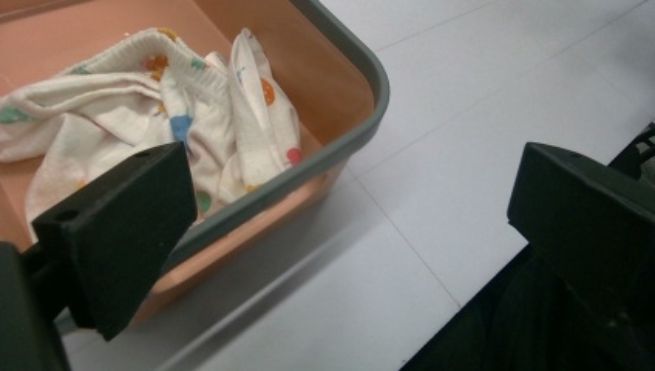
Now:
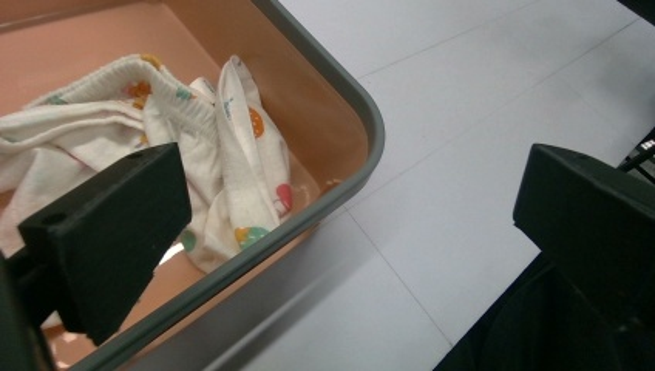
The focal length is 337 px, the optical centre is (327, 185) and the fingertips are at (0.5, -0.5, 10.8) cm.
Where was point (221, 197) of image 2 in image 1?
[234, 159]
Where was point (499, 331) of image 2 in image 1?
[511, 301]
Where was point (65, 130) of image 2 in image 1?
[90, 98]
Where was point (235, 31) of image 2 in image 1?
[246, 5]
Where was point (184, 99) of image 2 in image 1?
[199, 68]
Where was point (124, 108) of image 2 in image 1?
[143, 79]
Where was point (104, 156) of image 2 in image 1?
[125, 124]
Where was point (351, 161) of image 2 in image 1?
[356, 121]
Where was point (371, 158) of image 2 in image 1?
[375, 112]
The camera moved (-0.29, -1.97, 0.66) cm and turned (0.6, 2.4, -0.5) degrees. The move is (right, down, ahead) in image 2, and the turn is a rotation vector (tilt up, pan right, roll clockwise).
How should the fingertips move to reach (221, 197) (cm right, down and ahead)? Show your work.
Match in image 1: (234, 159)
Lens distortion: small
With the camera's turn undone = (234, 159) rotated by (-0.6, -2.4, 0.5) degrees = (219, 161)
Parallax in y = 161 - 197 = -36 px
Pixels from centre = 161 - 185 = -24 px
Depth = (focal length * move down - pixels from centre * move ahead) / parallax = (337 * (-1.97) - (-24) * 0.66) / (-36) = (-663.89 - (-15.84)) / (-36) = -648.05 / (-36) = 18.0 cm
Right of the camera = (x - centre x) * depth / focal length = (221 - 327) * 18.0 / 337 = -5.7 cm
Down from the camera = (y - centre y) * depth / focal length = (197 - 185) * 18.0 / 337 = 0.6 cm
From the fingertips = (right, down, depth) - fingertips = (-5.7, 0.6, 18.0) - (0.5, -0.5, 10.8) = (-6.2, 1.1, 7.2) cm
Would closing now pinch that exact spot? no
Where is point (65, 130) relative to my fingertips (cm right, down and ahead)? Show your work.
Match in image 1: (90, 98)
Lens distortion: small
With the camera's turn undone = (90, 98) rotated by (-0.6, -2.4, 0.5) degrees = (70, 97)
Parallax in y = 97 - 130 = -33 px
Pixels from centre = 97 - 185 = -88 px
Depth = (focal length * move down - pixels from centre * move ahead) / parallax = (337 * (-1.97) - (-88) * 0.66) / (-33) = (-663.89 - (-58.08)) / (-33) = -605.81 / (-33) = 18.4 cm
Right of the camera ≈ -14.5 cm
Down from the camera ≈ -3.1 cm
From the fingertips = (right, down, depth) - fingertips = (-14.5, -3.1, 18.4) - (0.5, -0.5, 10.8) = (-15.0, -2.6, 7.6) cm
Would closing now pinch that exact spot? no
